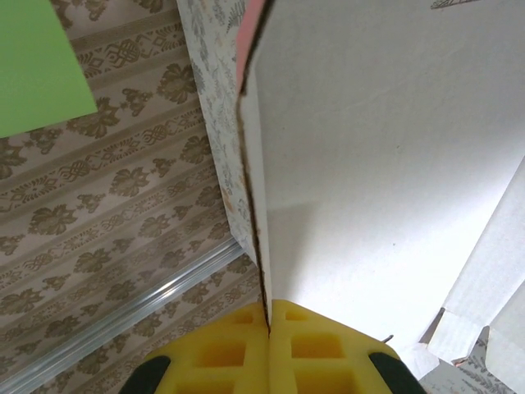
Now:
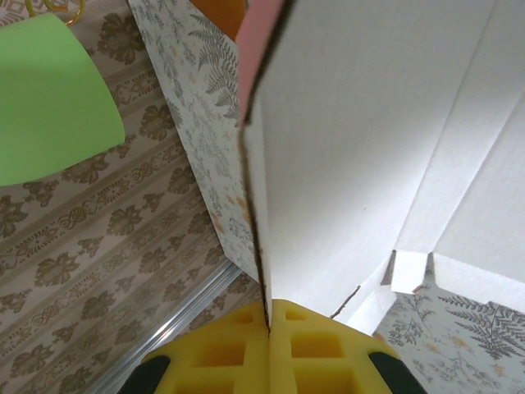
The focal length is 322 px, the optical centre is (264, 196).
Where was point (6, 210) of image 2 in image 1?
[4, 152]
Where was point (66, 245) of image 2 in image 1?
[64, 197]
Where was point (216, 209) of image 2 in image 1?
[227, 186]
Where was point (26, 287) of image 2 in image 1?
[19, 232]
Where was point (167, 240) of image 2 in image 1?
[172, 209]
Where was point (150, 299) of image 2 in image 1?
[147, 263]
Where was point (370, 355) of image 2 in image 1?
on the gripper
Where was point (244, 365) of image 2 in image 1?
on the gripper
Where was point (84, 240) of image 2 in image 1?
[85, 195]
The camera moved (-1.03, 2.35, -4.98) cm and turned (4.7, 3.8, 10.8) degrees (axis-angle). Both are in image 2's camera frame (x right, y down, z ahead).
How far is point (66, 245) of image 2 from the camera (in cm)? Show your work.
Same point in image 1: (64, 197)
Lens distortion: small
Without the rotation = (64, 197) rotated by (-4.7, -3.8, -10.8) degrees = (38, 266)
Parallax in x = 38 − 66 = -28 px
Pixels from centre = 38 − 264 = -226 px
Depth = (focal length × move right − pixels from centre × move ahead) / parallax = (322 × (-1.03) − (-226) × (-4.98)) / (-28) = (-331.66 − 1125.48) / (-28) = -1457.14 / (-28) = 52.0 cm
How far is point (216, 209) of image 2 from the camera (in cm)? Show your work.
Same point in image 1: (227, 186)
Lens distortion: small
Without the rotation = (227, 186) rotated by (-4.7, -3.8, -10.8) degrees = (206, 222)
Parallax in y = 222 − 209 = 13 px
Pixels from centre = 222 − 196 = 26 px
Depth = (focal length × move down − pixels from centre × move ahead) / parallax = (322 × 2.35 − 26 × (-4.98)) / 13 = (756.7 − (-129.48)) / 13 = 886.18 / 13 = 68.2 cm
